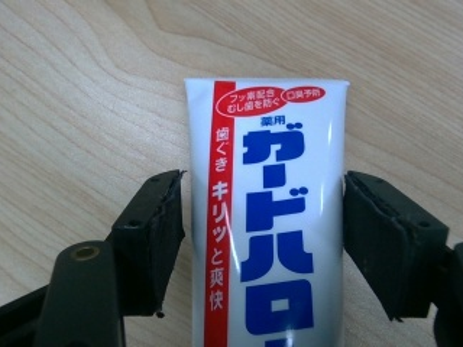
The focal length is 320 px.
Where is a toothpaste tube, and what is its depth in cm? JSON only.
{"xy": [269, 217], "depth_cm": 8.5}
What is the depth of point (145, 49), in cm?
13.1
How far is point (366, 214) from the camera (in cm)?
8.0
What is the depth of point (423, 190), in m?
0.120
